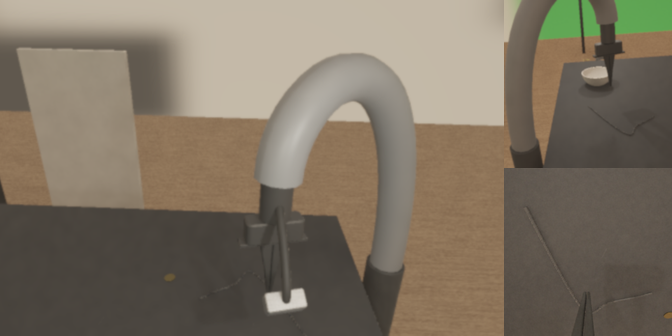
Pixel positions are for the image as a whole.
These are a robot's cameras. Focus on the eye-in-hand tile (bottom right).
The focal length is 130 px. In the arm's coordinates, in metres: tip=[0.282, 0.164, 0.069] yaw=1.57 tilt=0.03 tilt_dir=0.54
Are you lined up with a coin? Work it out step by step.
Coin: at (669, 315)
Spot straight below the gripper: (590, 240)
Error right in the image ≈ 0.179 m
Error up in the image ≈ -0.202 m
Image right, in the arm's axes = (cos(yaw), sin(yaw)) = (cos(1.57), sin(1.57)) = (0.001, 1.000)
Image up, in the arm's axes = (-sin(yaw), cos(yaw)) = (-1.000, 0.001)
Move = error right × image right + error up × image up = 0.179 × (0.001, 1.000) + (-0.202) × (-1.000, 0.001) = (0.202, 0.179) m
Target = tip + move = (0.282, 0.164) + (0.202, 0.179) = (0.484, 0.343) m
Distance to move = √(0.202² + 0.179²) = 0.270 m
Lined up (within 0.02 m)? 0.270 ≥ 0.02, so no
